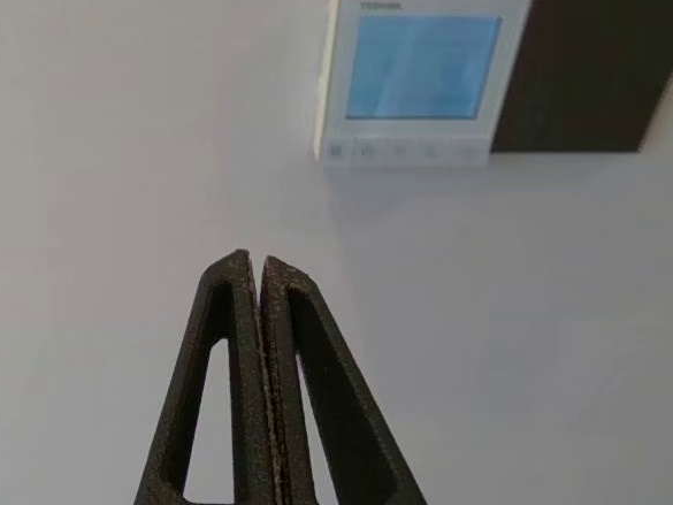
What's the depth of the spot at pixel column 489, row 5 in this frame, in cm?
About 32.5 centimetres from the camera.
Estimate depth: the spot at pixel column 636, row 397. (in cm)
I'd say 52.4 centimetres.
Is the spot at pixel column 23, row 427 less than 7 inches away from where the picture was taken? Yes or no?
no
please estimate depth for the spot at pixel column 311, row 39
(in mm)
Its depth is about 335 millimetres.
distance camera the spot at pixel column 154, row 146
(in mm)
344 millimetres.
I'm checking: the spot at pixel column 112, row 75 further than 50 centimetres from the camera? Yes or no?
no
